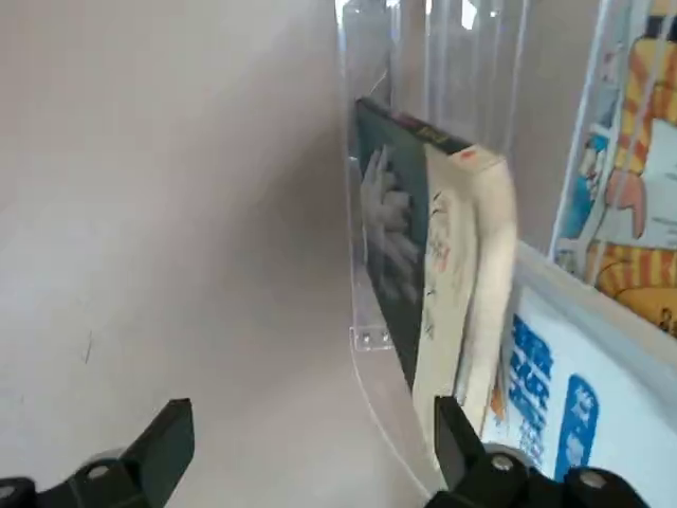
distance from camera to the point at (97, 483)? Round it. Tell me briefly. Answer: Its depth is about 0.09 m.
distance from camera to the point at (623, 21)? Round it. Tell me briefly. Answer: Its depth is about 0.15 m.
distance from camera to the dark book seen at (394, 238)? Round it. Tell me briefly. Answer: Its depth is about 0.27 m.
